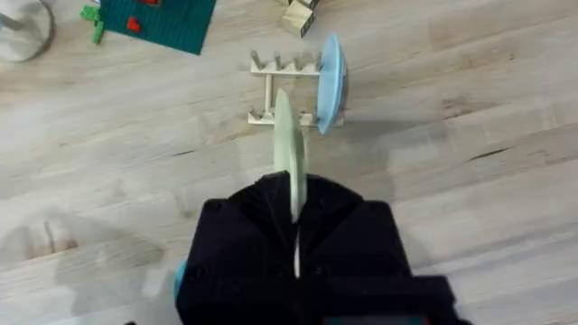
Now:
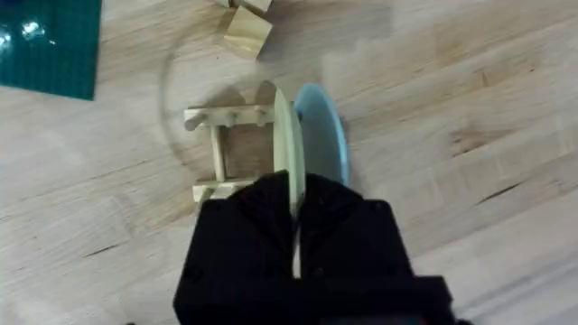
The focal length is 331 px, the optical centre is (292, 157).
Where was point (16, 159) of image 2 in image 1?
[149, 86]
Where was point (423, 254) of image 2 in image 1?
[418, 197]
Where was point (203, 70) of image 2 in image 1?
[267, 42]
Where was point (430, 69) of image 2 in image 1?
[426, 52]
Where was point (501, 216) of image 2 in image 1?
[491, 175]
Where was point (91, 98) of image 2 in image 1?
[199, 54]
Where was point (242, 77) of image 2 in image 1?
[292, 48]
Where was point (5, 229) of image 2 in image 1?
[131, 130]
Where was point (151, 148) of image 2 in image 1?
[227, 88]
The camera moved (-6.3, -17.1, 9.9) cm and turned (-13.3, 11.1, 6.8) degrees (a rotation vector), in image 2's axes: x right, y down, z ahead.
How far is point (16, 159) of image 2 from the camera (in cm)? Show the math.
Match in image 1: (149, 86)
Lens distortion: small
Corrected for the turn = (149, 86) rotated by (13.3, -11.1, -6.8) degrees = (34, 11)
Shift in y = 11 - 159 = -148 px
Pixels from centre = 11 - 157 = -146 px
Depth = (focal length * move down - pixels from centre * move ahead) / shift = (331 * (-17.1) - (-146) * 9.9) / (-148) = (-5660.1 - (-1445.4)) / (-148) = -4214.7 / (-148) = 28.5 cm
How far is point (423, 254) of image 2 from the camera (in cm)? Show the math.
Match in image 1: (418, 197)
Lens distortion: small
Corrected for the turn = (418, 197) rotated by (13.3, -11.1, -6.8) degrees = (348, 109)
Shift in y = 109 - 254 = -145 px
Pixels from centre = 109 - 157 = -48 px
Depth = (focal length * move down - pixels from centre * move ahead) / shift = (331 * (-17.1) - (-48) * 9.9) / (-145) = (-5660.1 - (-475.2)) / (-145) = -5184.9 / (-145) = 35.8 cm
